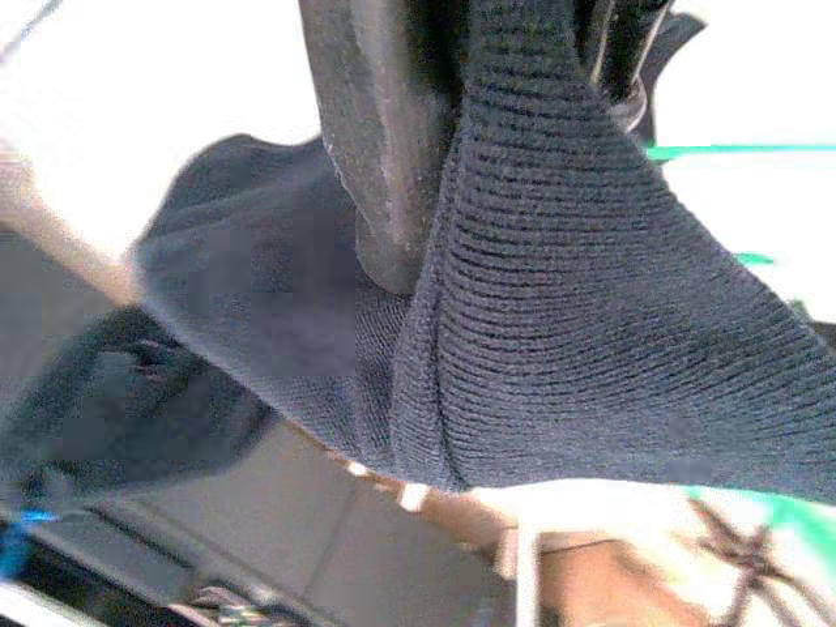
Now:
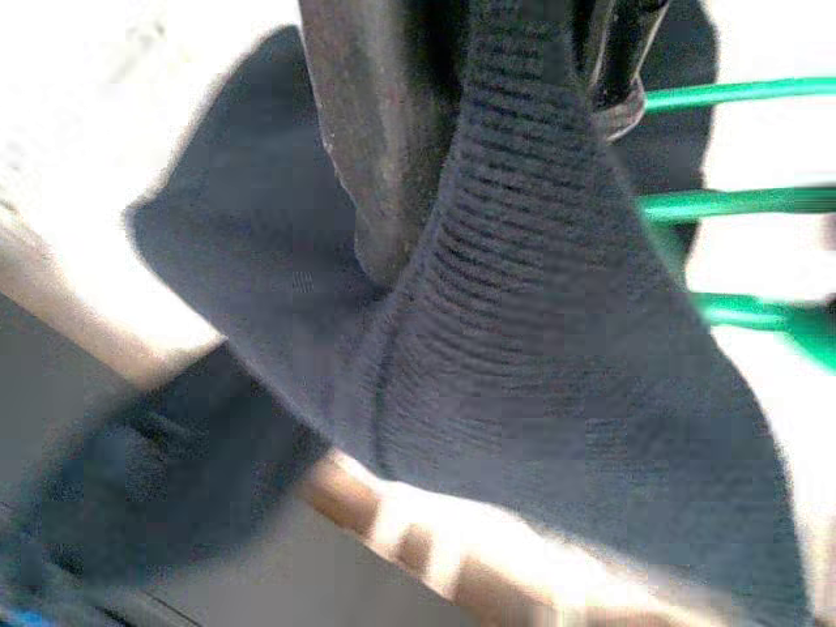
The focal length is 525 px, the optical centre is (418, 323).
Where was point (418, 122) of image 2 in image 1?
moved
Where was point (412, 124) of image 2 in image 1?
moved
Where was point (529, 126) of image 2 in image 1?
on the gripper
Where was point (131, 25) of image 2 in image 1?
out of view
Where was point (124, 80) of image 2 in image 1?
out of view
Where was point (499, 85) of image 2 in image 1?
on the gripper
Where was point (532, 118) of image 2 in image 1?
on the gripper
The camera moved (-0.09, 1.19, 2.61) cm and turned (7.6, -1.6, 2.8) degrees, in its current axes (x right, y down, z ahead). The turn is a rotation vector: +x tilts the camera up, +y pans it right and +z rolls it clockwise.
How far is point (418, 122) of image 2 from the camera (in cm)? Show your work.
In image 1: it moved, so can't triangulate
Depth by eye ≈ 5.7 cm
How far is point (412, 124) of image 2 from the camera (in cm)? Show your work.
In image 1: it moved, so can't triangulate
Depth by eye ≈ 5.7 cm
